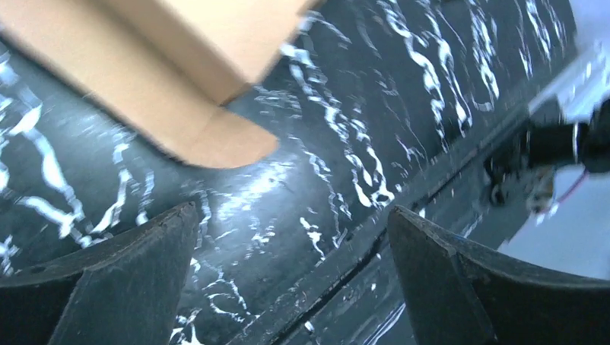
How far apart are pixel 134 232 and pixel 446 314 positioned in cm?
9.7

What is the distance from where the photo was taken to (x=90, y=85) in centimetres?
20.5

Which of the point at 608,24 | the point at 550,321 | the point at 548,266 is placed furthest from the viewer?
the point at 608,24

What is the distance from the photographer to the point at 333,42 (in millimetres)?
304

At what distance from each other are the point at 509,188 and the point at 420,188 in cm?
15.9

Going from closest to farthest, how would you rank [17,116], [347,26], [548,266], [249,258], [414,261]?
[414,261] → [17,116] → [249,258] → [347,26] → [548,266]

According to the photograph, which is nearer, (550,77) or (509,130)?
(509,130)

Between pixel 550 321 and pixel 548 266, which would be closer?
pixel 550 321

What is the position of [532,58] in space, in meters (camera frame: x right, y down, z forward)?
(0.333, -0.168, 0.484)

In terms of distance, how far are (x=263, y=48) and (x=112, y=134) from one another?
0.376 feet

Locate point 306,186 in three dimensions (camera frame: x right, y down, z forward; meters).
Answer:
(0.002, 0.012, 0.288)

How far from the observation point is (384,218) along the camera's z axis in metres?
0.335

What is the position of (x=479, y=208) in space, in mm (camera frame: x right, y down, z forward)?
(217, 45, 412)

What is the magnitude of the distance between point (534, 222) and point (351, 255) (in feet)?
1.060

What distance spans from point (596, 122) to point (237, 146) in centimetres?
40.2

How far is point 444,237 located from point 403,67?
0.286 metres

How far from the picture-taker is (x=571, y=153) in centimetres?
40.3

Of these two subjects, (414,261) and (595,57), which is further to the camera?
(595,57)

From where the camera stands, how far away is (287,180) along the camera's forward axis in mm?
278

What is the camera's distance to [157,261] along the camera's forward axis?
10.5 centimetres

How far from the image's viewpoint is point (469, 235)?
39.9cm

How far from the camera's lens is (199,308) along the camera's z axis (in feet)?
0.787

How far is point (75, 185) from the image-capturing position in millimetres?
202
